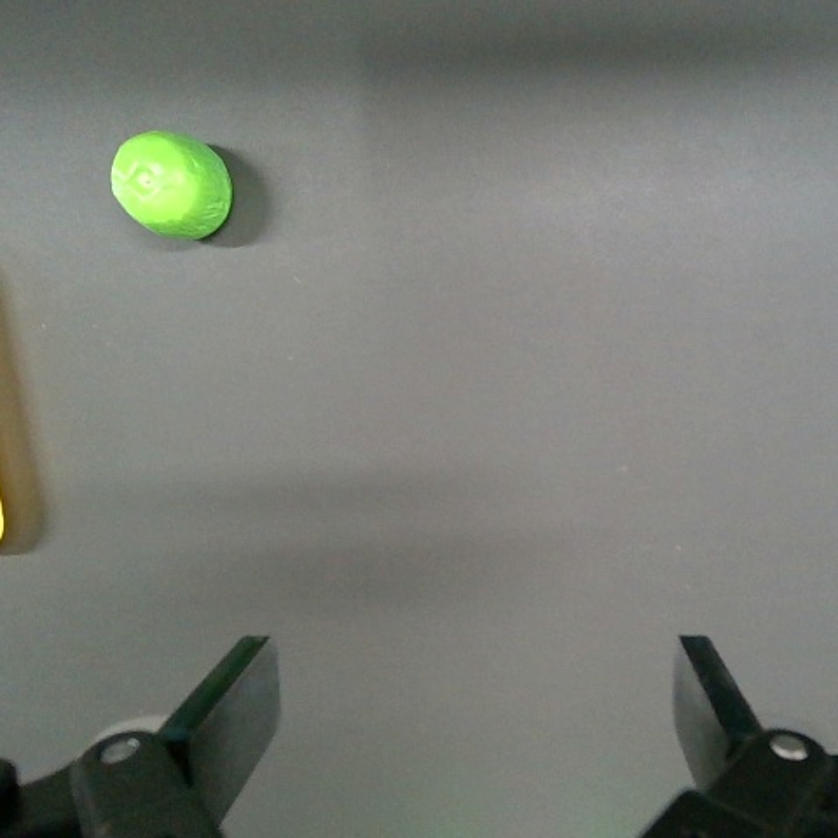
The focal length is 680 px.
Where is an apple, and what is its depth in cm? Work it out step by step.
Position in the image: (173, 184)
Edge pixels: (162, 234), (182, 134)
Size in the image = √((182 - 162)² + (234 - 134)²) = 102 px
Physical size ≈ 7.2 cm
Distance = focal length × physical size / size in the image = 680 × 7.2 / 102 = 48.0 cm
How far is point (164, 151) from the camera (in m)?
0.470
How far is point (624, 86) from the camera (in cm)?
50.6
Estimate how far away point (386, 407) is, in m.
0.562
